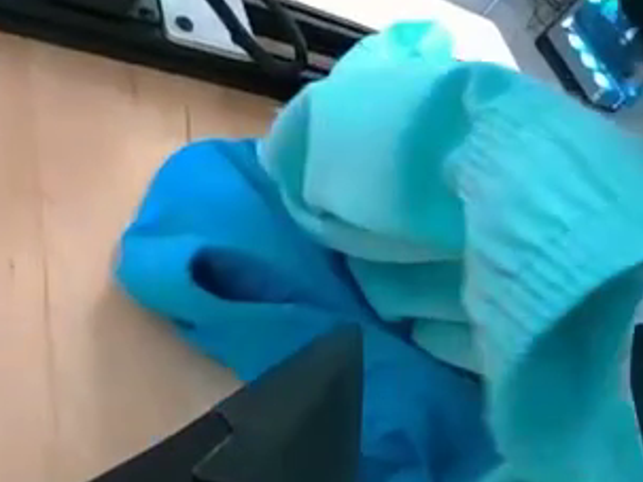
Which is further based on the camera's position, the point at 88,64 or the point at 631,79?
the point at 631,79

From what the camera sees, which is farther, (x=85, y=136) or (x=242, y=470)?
(x=85, y=136)

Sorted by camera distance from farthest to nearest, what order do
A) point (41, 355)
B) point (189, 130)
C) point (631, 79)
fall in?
point (631, 79) > point (189, 130) > point (41, 355)

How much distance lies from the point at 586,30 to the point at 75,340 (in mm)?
3103

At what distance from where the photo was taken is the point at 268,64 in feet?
1.258

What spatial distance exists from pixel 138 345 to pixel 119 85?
0.439 ft

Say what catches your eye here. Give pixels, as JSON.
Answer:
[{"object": "teal garment", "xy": [474, 221]}]

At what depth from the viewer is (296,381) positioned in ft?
0.272

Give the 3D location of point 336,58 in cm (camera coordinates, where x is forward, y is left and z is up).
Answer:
(45.4, -1.1, 11.9)

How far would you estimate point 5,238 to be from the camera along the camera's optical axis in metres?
0.268

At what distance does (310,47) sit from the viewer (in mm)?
444

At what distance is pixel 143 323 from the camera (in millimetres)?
279

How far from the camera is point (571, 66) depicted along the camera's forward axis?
2939 millimetres

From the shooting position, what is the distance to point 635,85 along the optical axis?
2758 mm

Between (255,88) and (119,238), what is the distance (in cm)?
13.9

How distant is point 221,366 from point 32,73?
0.151 m

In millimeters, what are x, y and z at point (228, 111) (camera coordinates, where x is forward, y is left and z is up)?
(372, 47, 68)

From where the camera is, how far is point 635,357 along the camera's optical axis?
0.096m
